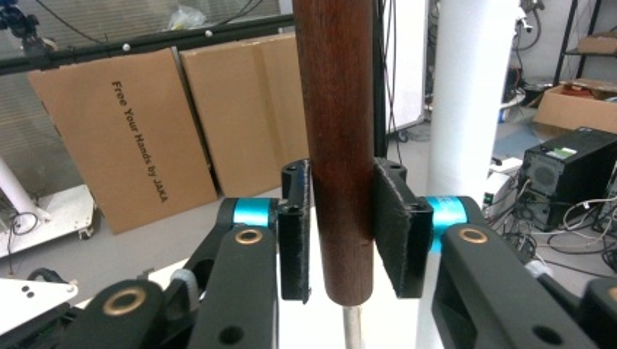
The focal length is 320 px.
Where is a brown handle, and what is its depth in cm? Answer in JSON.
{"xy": [332, 22], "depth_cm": 7.3}
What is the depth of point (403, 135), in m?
2.614
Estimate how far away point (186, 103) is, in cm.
176.9
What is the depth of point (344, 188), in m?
0.092
